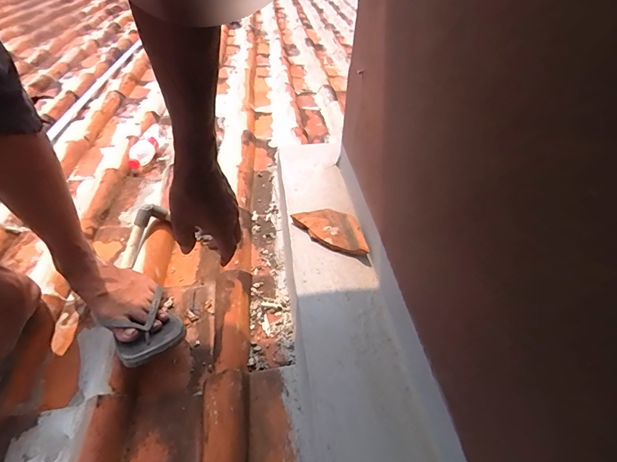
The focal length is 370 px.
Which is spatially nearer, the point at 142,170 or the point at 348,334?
the point at 348,334

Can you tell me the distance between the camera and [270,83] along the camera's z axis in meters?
1.778

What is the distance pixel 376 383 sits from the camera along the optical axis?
20.26 inches

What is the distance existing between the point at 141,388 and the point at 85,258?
0.791ft

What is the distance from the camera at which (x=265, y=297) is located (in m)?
0.762

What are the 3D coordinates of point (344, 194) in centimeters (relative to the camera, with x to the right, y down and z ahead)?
(8.9, -9.0, 89.8)

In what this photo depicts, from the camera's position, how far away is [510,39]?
216 millimetres

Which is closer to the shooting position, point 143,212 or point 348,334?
point 348,334

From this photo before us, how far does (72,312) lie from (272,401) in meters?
0.452

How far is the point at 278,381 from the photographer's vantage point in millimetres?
617

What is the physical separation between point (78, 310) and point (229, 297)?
0.307 meters

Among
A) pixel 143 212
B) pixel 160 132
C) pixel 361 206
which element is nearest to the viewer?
pixel 361 206

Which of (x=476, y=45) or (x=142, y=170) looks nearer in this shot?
(x=476, y=45)

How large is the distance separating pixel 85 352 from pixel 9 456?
0.587 ft

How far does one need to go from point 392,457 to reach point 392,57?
0.503 metres

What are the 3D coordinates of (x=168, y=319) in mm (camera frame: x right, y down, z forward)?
(-248, 158, 672)

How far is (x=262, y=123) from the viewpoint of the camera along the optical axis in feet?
4.710

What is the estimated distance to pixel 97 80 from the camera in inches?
71.11

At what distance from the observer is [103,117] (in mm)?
1444

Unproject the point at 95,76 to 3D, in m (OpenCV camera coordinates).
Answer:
(-1.033, -0.756, 1.866)

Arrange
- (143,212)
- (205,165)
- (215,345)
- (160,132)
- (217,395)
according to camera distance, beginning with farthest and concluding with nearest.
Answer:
(160,132) → (143,212) → (215,345) → (217,395) → (205,165)

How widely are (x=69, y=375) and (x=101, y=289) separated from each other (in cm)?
16.2

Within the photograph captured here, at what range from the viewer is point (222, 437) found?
528 mm
